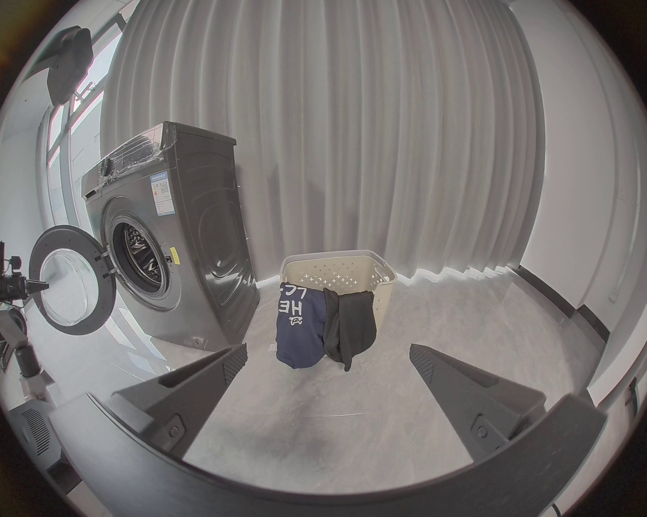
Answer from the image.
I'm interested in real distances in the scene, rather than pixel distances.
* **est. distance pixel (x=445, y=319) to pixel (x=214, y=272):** 109.6 centimeters.
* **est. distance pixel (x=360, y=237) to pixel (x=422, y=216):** 40.4 centimeters.
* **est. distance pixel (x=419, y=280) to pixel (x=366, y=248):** 48.3 centimeters.
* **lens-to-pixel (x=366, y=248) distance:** 102.8 centimeters.
